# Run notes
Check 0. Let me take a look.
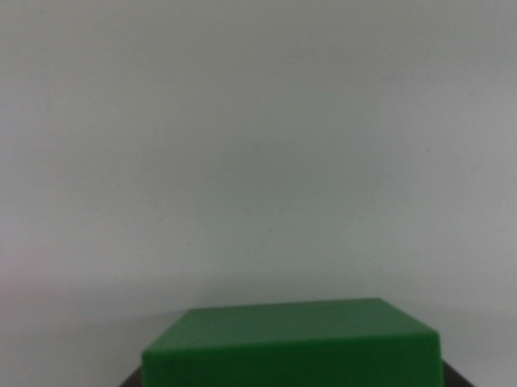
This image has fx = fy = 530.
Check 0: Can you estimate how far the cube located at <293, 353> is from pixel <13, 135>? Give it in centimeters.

10.1 centimetres

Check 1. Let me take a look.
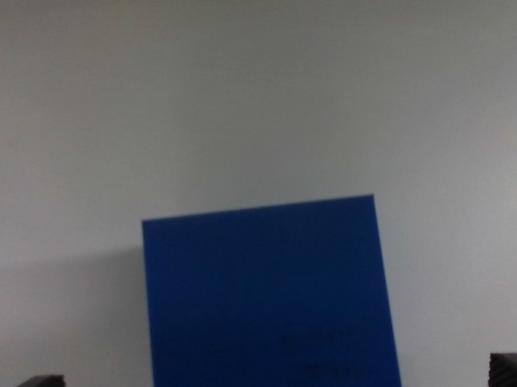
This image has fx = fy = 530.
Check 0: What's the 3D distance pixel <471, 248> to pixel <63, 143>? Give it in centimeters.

11.6 centimetres

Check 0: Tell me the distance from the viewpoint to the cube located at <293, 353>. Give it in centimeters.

9.9 centimetres

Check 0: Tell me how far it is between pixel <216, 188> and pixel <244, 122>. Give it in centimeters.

2.0 centimetres

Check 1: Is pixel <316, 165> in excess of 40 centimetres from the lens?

no

